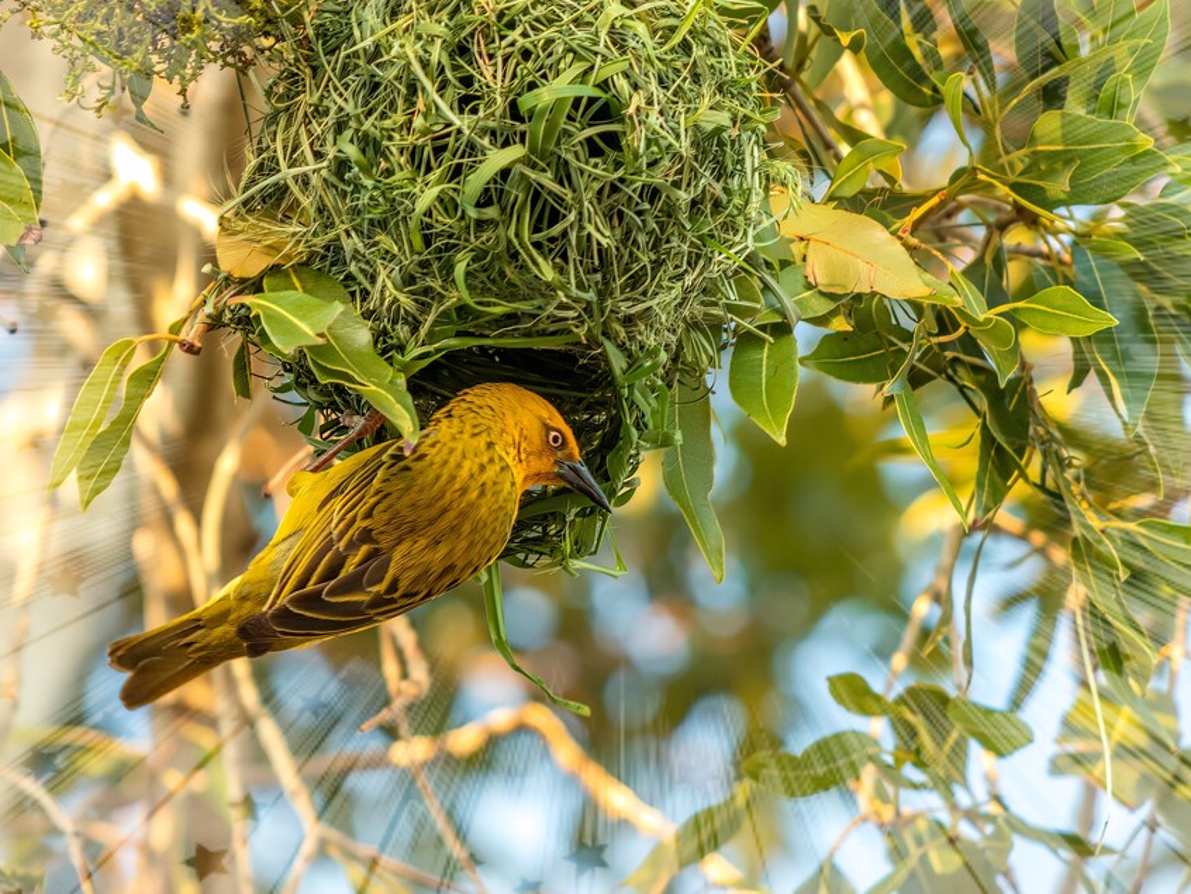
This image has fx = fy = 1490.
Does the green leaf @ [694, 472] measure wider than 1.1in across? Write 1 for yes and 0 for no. 0
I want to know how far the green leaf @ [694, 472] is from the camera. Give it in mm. Approximately 438mm.
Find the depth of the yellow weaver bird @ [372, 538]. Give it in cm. It's about 36.2cm away.
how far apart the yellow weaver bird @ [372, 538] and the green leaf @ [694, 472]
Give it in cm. Around 11.2cm.
